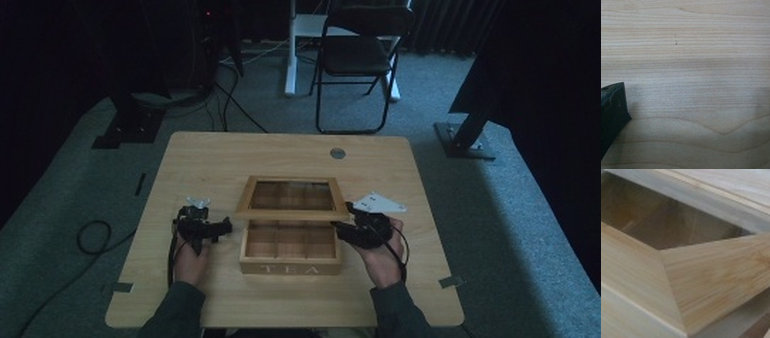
Query: Straight-line distance, the spot at pixel x=654, y=276 to the spot at pixel x=653, y=185?
Options: 24 centimetres | 8 centimetres | 13 centimetres | 4 centimetres
Result: 24 centimetres
Query: The spot at pixel x=644, y=276 is how far from the camera?
Options: 10 centimetres | 7 centimetres
Result: 7 centimetres
Query: i need the depth for the spot at pixel x=617, y=268
Options: 33 centimetres | 3 centimetres | 15 centimetres | 7 centimetres
Result: 7 centimetres
Query: Between the spot at pixel x=707, y=174 and the spot at pixel x=654, y=276, which is further from where the shot was taken?
Options: the spot at pixel x=654, y=276 | the spot at pixel x=707, y=174
Result: the spot at pixel x=707, y=174
Query: Hey, which is nearer the camera, the spot at pixel x=653, y=185 or the spot at pixel x=617, y=306?
Options: the spot at pixel x=617, y=306 | the spot at pixel x=653, y=185
Result: the spot at pixel x=617, y=306
Query: Give the 3D distance separating the spot at pixel x=707, y=174 and the spot at pixel x=617, y=268.
Options: 41 centimetres | 25 centimetres | 65 centimetres | 16 centimetres
Result: 41 centimetres
